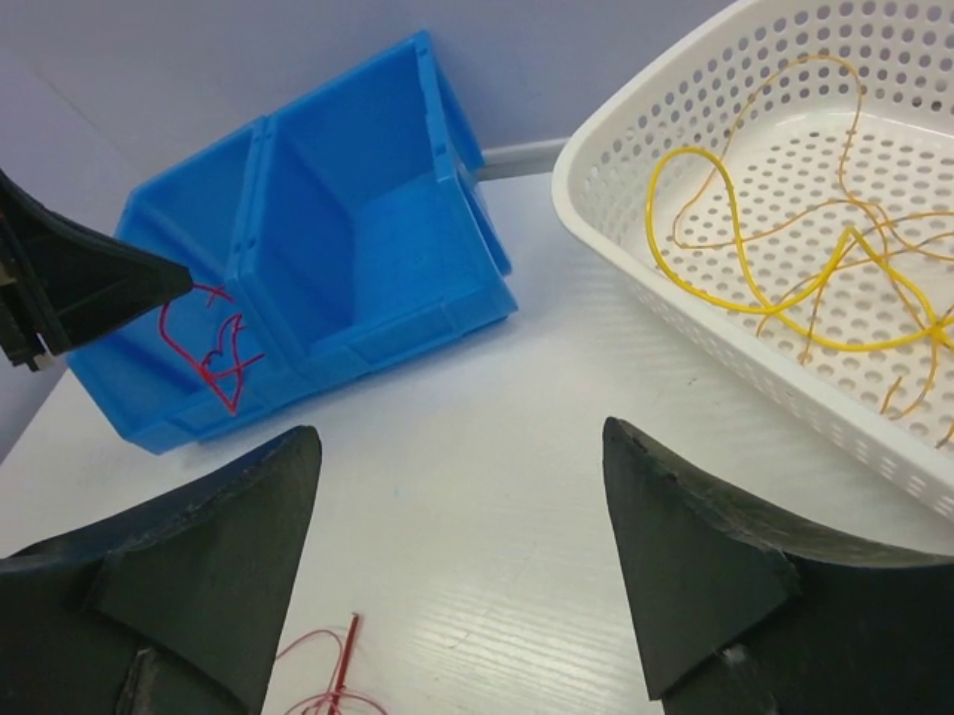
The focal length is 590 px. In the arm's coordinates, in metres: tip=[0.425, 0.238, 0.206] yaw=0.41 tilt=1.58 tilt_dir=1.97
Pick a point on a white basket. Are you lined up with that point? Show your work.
White basket: pixel (683, 100)
Going straight down, the gripper lands at: (626, 627)
Offset right in the image ≈ 0.105 m
Offset up in the image ≈ 0.284 m
Image right, in the arm's axes = (cos(yaw), sin(yaw)) = (cos(0.41), sin(0.41)) = (0.917, 0.399)
Image up, in the arm's axes = (-sin(yaw), cos(yaw)) = (-0.399, 0.917)
Move = offset right × image right + offset up × image up = 0.105 × (0.917, 0.399) + 0.284 × (-0.399, 0.917) = (-0.017, 0.302) m
New position = tip + move = (0.425, 0.238) + (-0.017, 0.302) = (0.408, 0.540) m
Distance to move = √((-0.017)² + 0.302²) = 0.302 m
Lined up (within 0.02 m)? 0.302 ≥ 0.02, so no
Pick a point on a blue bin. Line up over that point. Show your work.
Blue bin: pixel (336, 215)
Going straight down, the gripper lands at: (626, 627)
Offset right in the image ≈ -0.189 m
Offset up in the image ≈ 0.362 m
Image right, in the arm's axes = (cos(yaw), sin(yaw)) = (cos(0.41), sin(0.41)) = (0.917, 0.399)
Image up, in the arm's axes = (-sin(yaw), cos(yaw)) = (-0.399, 0.917)
Move = offset right × image right + offset up × image up = -0.189 × (0.917, 0.399) + 0.362 × (-0.399, 0.917) = (-0.318, 0.257) m
New position = tip + move = (0.425, 0.238) + (-0.318, 0.257) = (0.107, 0.495) m
Distance to move = √((-0.318)² + 0.257²) = 0.409 m
Lined up before moving (within 0.02 m)? 0.409 ≥ 0.02, so no
